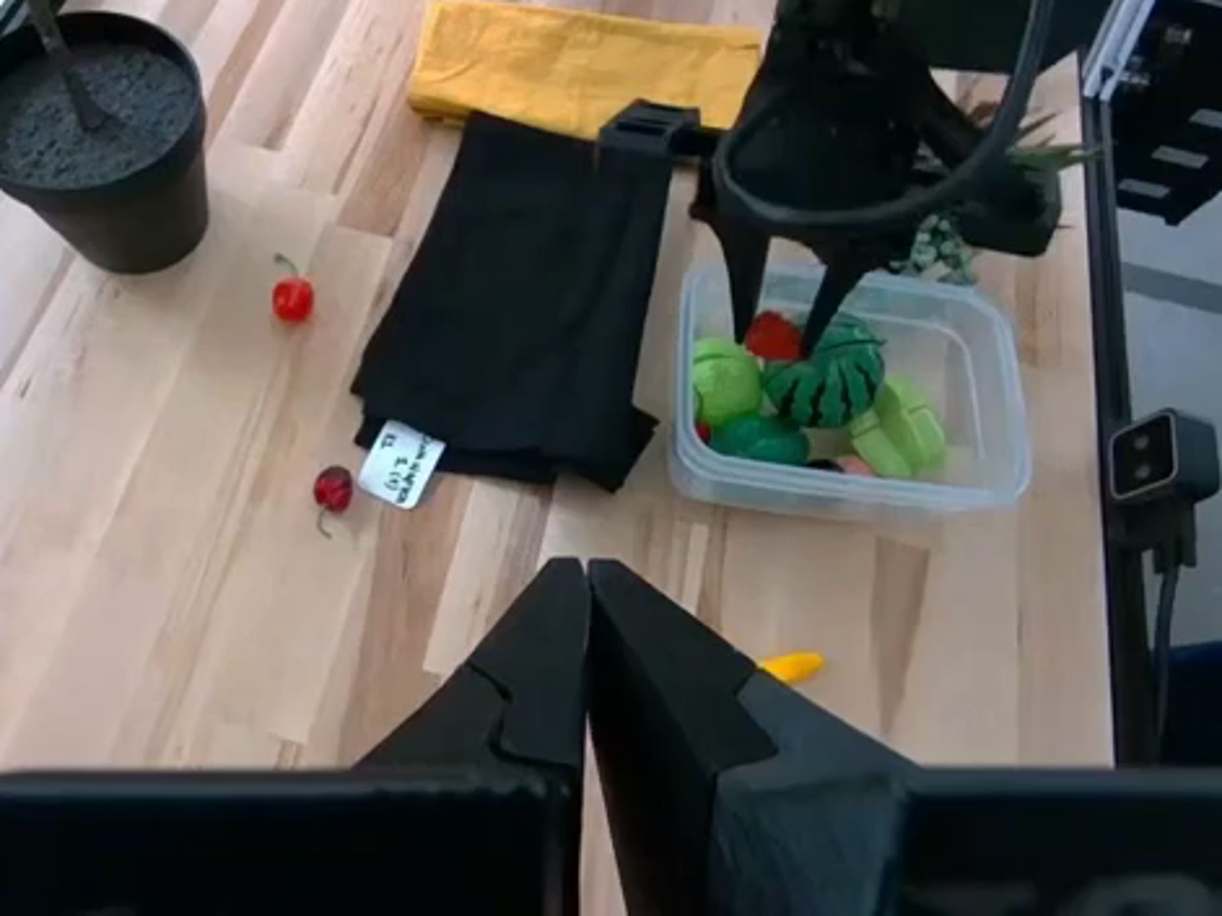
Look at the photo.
For the slowest grab of the small red cherry @ [294, 291], should the gripper parked at the right or left edge of the picture be used? Answer: right
If the small red cherry @ [294, 291] swapped spots with whatever lies at the centre of the frame, would the centre item head right or left? Answer: left
Panning which way, right or left, would be a mistake if you want the white tag @ [398, 470] centred in the shot? Answer: right
When packing a bag, which of the white tag @ [398, 470] or the black cloth @ [507, 341] is the bulkier item to fit in? Answer: the black cloth
